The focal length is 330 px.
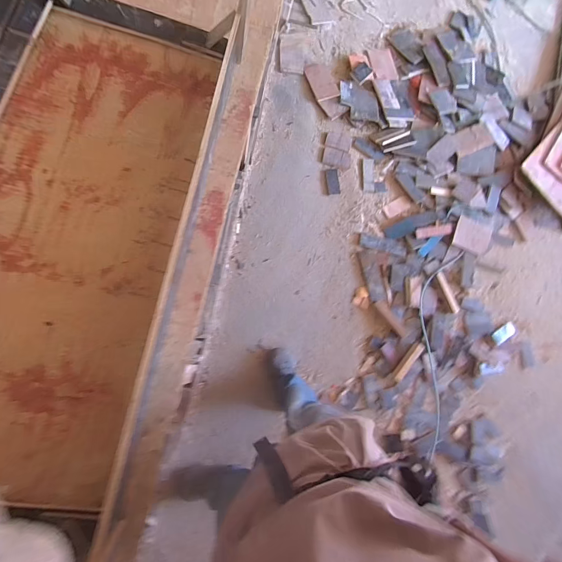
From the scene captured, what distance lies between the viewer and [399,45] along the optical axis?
6.423ft

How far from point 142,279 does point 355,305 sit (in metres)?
1.079

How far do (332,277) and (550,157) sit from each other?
1527mm

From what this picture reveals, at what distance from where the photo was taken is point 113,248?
0.833 m

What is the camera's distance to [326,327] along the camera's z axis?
1.584 metres

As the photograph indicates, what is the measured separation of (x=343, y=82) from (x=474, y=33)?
1.031 metres

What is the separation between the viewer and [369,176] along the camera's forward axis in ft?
5.857

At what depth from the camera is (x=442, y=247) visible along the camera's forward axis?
1743mm

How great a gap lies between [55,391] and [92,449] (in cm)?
15.7

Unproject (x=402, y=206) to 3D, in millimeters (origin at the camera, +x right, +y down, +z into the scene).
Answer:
(666, -407, 1787)

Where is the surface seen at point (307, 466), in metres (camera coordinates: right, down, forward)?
(0.040, 0.284, 0.500)

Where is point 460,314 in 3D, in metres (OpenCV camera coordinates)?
(0.949, 0.177, 1.720)

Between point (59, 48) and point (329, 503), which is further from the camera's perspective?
point (59, 48)

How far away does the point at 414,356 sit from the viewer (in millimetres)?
1589

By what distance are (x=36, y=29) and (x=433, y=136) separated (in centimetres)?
180.0

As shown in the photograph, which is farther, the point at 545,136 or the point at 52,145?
the point at 545,136

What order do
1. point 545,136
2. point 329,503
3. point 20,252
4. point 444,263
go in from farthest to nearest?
point 545,136
point 444,263
point 20,252
point 329,503

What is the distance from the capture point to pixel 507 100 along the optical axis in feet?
6.465

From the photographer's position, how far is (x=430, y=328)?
1.630 metres

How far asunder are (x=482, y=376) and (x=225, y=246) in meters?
1.441

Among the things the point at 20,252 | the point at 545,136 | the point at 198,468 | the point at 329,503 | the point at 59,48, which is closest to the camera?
the point at 329,503

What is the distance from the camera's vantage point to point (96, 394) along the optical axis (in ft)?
2.515
